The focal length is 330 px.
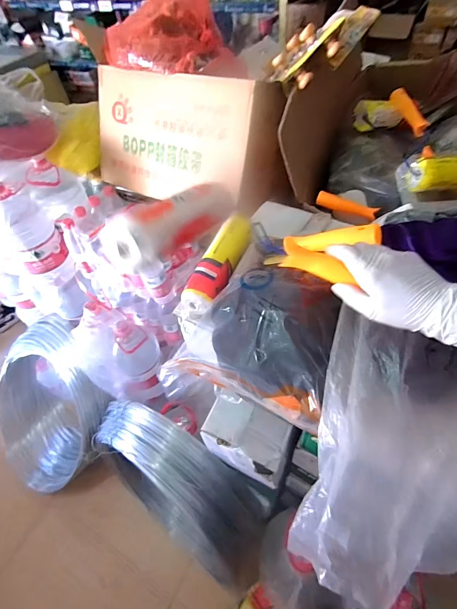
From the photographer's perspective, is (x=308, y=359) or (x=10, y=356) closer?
(x=308, y=359)

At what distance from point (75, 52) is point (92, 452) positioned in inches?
90.78

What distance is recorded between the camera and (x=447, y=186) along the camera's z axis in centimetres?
74.5

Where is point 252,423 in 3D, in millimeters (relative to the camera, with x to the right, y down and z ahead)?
(52, 250, 702)

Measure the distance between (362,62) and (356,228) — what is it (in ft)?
2.71

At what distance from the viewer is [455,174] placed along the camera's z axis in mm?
726

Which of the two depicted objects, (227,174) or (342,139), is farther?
(342,139)

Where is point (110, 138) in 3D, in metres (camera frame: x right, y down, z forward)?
(-0.347, -0.488, 0.980)

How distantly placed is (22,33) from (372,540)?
290.7 cm

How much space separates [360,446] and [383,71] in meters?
1.04

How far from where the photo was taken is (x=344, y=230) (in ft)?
1.67

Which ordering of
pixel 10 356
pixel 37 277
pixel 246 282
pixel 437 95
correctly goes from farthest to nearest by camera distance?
pixel 10 356 → pixel 37 277 → pixel 437 95 → pixel 246 282

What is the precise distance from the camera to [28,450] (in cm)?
135.5

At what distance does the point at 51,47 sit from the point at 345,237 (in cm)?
250.8

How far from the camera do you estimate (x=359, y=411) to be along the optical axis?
37.4 centimetres

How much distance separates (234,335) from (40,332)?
104.0 centimetres

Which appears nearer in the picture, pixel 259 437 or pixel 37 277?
pixel 259 437

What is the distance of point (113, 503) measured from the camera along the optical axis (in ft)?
4.39

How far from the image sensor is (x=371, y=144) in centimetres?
88.6

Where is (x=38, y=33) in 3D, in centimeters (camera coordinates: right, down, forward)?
(-115.5, -164.8, 202.4)

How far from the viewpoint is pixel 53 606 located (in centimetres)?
115.3

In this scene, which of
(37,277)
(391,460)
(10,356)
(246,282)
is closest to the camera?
(391,460)

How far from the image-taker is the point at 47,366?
1364 mm
